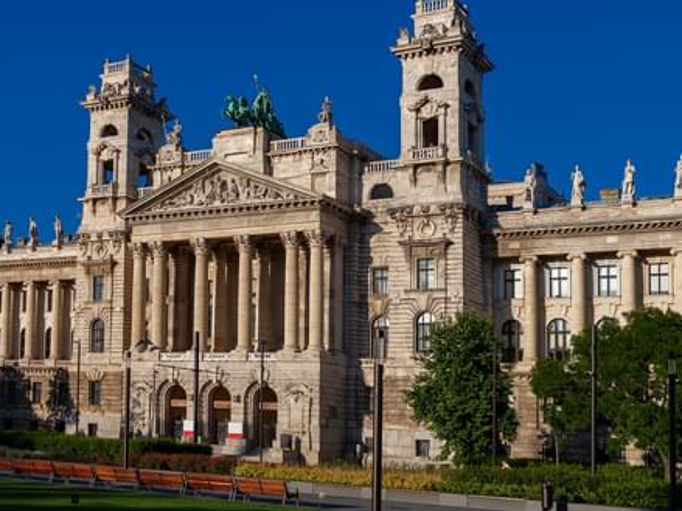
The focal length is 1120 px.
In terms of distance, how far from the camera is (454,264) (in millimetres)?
77417

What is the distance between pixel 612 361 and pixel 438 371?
10.3 meters

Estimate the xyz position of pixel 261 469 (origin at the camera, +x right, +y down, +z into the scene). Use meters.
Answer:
(-4.22, 11.42, 59.53)

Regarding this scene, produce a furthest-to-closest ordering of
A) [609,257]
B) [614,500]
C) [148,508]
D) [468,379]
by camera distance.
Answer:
[609,257] > [468,379] > [614,500] > [148,508]

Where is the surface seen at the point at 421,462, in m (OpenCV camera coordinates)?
(5.47, 13.99, 75.45)

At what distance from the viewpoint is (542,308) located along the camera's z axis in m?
79.0

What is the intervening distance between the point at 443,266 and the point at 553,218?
866cm

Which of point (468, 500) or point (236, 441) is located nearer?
point (468, 500)

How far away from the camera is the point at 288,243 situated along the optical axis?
7997 centimetres

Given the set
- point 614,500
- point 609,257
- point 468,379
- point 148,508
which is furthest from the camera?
point 609,257

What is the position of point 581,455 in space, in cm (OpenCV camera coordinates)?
(1596, 1329, 7368)

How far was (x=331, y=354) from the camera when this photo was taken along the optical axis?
7887cm

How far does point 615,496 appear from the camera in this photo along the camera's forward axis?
4504 centimetres

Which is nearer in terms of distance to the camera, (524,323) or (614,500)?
(614,500)

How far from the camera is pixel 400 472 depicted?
191ft

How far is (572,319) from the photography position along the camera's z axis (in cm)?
7735

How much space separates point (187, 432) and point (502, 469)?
2964 cm

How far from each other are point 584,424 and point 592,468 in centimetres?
1434

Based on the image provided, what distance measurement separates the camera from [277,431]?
78.5m

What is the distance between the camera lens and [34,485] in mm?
47907

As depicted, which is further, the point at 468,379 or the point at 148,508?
the point at 468,379

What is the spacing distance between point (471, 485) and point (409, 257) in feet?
102

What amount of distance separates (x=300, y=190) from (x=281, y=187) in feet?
5.69
